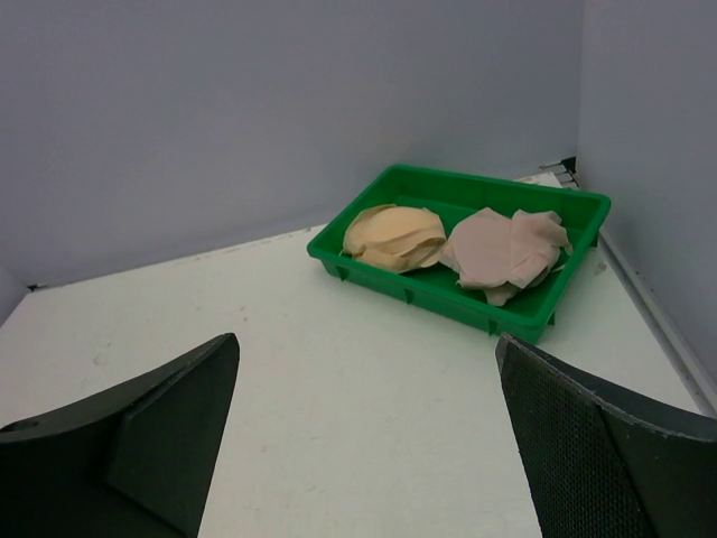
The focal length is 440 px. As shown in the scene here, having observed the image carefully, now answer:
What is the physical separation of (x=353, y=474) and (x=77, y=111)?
2.342 feet

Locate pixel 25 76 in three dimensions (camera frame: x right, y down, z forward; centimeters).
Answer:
(-53.5, -31.2, 68.1)

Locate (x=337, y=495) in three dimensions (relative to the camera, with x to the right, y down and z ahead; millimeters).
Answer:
(-31, 228, 456)

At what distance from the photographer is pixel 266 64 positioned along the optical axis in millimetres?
671

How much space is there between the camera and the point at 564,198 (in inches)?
24.30

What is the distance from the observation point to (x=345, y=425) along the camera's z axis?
0.51 m

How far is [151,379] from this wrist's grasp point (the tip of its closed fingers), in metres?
0.07

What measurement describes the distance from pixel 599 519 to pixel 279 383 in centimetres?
53.4

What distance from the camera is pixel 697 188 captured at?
441 millimetres

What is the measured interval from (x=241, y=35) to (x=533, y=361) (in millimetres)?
689

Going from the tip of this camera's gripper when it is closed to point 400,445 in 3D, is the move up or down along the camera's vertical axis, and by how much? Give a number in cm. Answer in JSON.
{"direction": "down", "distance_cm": 16.6}

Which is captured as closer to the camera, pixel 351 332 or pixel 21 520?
pixel 21 520

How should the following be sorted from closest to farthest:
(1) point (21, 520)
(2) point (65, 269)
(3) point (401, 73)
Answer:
(1) point (21, 520)
(3) point (401, 73)
(2) point (65, 269)

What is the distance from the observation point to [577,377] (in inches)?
3.95

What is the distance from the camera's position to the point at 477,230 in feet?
2.01

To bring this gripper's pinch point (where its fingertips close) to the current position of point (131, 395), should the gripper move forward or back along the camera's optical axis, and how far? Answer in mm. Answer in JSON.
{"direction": "back", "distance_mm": 61}

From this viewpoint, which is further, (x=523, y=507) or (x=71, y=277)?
(x=71, y=277)

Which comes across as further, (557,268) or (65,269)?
(65,269)

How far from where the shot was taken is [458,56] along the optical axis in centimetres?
66.5

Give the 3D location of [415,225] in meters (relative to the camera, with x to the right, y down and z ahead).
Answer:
(0.070, -0.074, 0.647)

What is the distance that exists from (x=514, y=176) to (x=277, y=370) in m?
0.54

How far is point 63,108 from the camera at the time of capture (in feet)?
2.34

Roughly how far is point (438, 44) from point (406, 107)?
0.342ft

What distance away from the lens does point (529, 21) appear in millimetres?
632

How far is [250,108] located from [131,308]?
1.372 ft

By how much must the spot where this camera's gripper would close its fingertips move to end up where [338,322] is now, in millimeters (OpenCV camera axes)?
(-40, 48, 484)

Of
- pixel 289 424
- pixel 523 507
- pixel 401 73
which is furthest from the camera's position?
pixel 401 73
